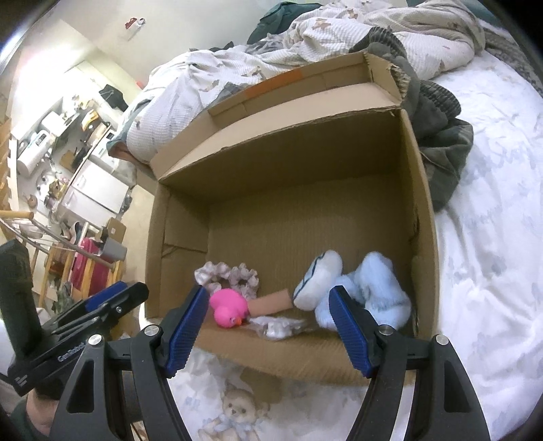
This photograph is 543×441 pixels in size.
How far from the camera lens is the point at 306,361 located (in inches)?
5.31

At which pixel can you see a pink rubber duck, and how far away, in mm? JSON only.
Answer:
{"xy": [227, 307], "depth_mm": 218}

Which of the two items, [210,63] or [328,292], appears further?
[210,63]

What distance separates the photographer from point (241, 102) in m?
0.298

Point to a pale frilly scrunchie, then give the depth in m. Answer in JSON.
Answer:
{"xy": [227, 275], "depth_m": 0.260}

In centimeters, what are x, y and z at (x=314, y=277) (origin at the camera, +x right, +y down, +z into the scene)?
(3.9, 3.7, 17.9)

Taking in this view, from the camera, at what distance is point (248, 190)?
10.70 inches

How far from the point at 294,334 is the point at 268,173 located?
0.559ft

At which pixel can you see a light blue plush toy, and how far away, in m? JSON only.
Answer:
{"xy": [360, 292], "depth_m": 0.163}

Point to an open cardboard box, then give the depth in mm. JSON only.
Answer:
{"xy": [305, 210], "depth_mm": 238}

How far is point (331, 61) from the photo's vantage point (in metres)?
0.208

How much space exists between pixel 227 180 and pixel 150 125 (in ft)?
1.242

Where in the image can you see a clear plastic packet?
(278, 327)

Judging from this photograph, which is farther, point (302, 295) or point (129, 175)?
point (129, 175)

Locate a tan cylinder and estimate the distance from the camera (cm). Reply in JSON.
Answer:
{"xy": [272, 302], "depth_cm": 22.0}

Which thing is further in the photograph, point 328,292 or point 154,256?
point 154,256

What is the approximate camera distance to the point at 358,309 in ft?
0.284

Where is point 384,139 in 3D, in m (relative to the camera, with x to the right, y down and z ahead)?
(0.094, -0.078, 0.141)

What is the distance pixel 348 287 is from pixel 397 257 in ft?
0.200

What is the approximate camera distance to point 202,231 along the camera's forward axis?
0.995 ft

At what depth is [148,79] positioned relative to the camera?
1.114 m

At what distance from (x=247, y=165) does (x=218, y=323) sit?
175 millimetres

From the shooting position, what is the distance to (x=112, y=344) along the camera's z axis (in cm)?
6.2
